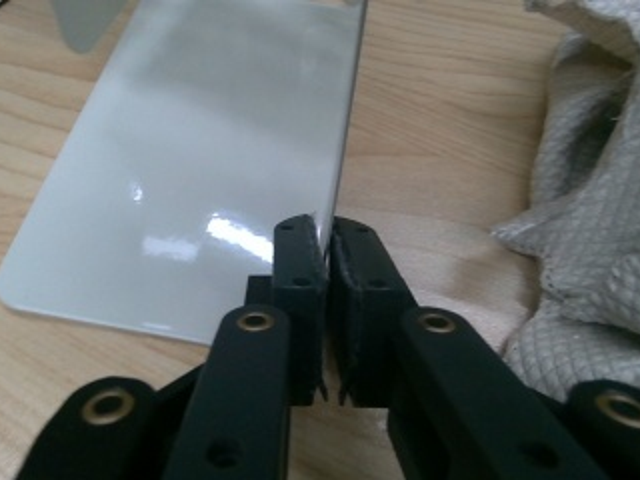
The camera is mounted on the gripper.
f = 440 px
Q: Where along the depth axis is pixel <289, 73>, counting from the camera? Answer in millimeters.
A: 144
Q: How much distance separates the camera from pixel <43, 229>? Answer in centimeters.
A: 10.6
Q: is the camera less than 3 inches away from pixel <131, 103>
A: no
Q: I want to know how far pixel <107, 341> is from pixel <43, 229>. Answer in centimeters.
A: 3.4
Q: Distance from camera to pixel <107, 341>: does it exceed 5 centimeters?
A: yes
